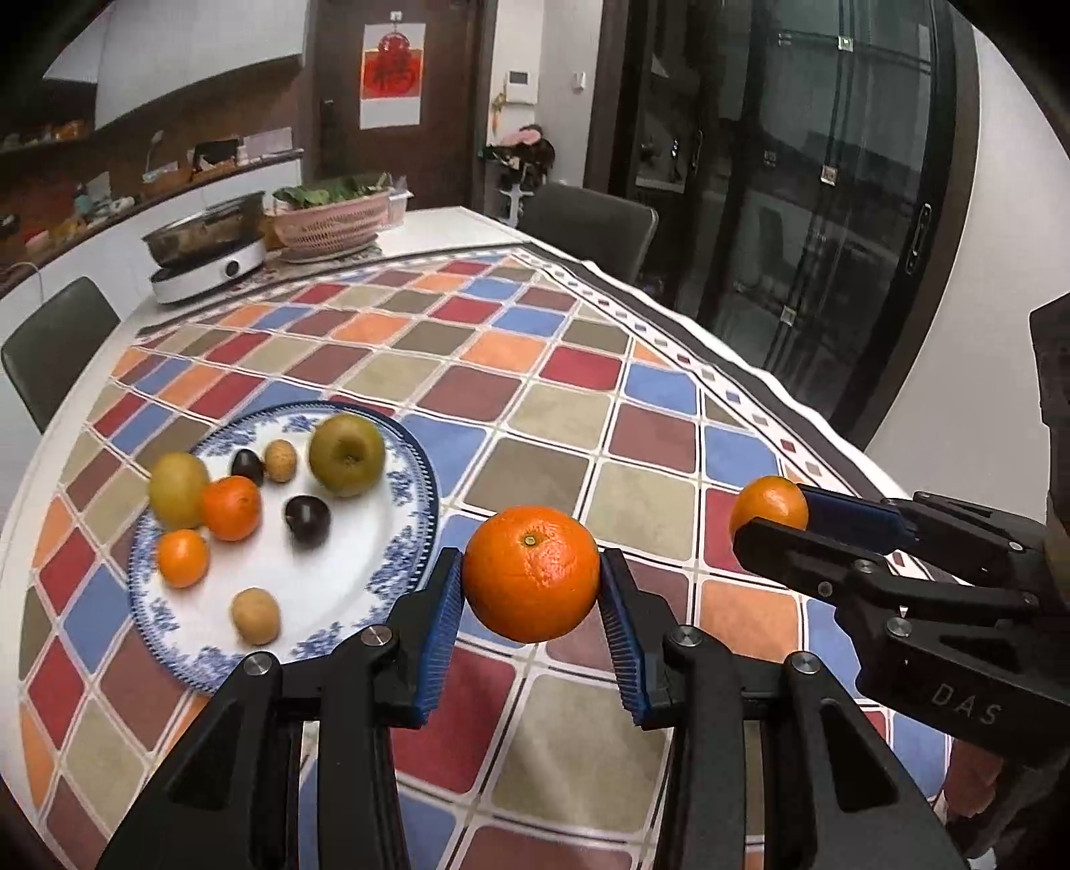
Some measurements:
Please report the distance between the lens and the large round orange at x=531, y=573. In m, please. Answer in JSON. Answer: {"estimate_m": 0.102}
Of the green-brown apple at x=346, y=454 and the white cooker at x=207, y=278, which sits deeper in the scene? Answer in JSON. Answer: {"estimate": "white cooker"}
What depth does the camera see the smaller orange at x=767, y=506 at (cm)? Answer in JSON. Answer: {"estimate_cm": 12.8}
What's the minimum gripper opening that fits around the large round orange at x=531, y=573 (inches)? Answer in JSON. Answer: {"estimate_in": 1.5}
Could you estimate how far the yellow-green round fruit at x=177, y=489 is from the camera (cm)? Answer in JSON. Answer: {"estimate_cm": 17.5}
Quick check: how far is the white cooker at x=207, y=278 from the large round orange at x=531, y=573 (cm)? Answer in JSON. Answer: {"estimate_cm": 72.1}
